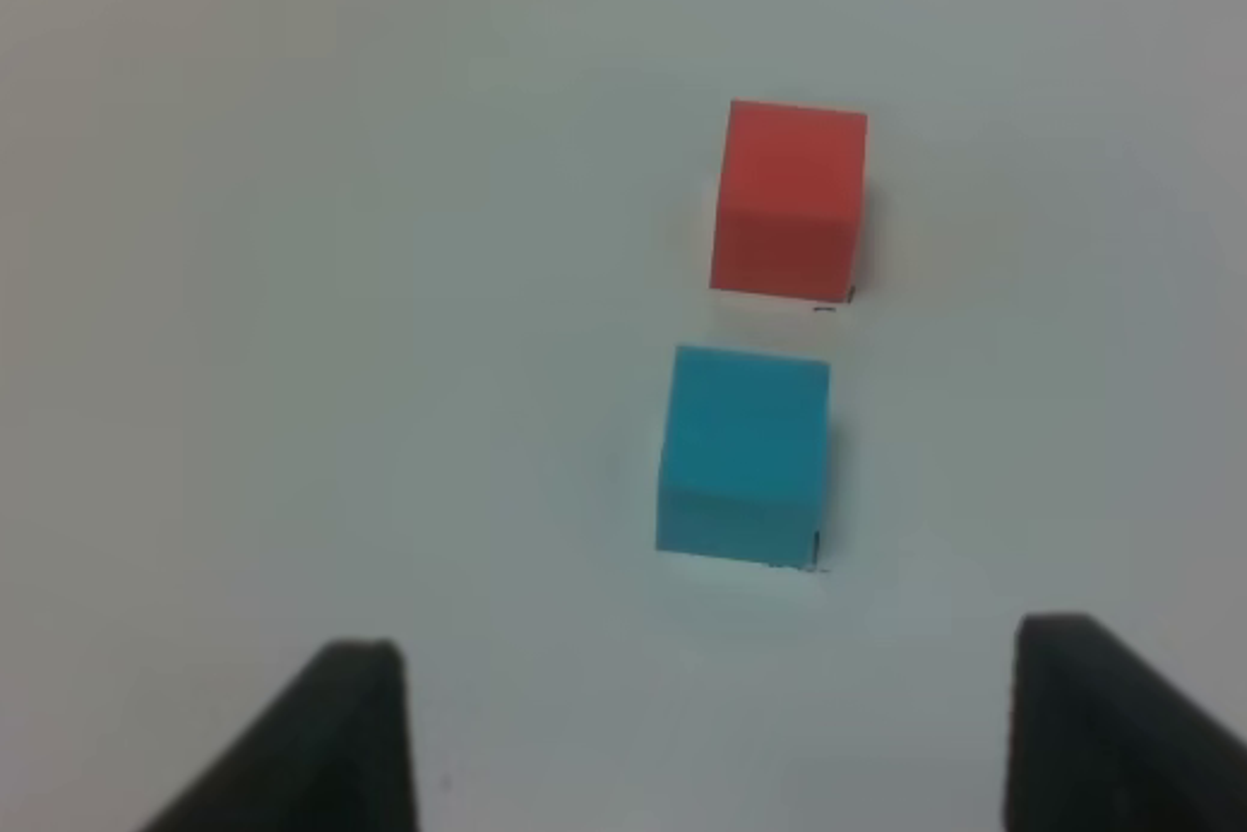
The real-world width of the red cube at (791, 200) is close to 0.041 meters.
The red cube at (791, 200) lies at a distance from the blue cube at (743, 453) of about 0.081 meters.
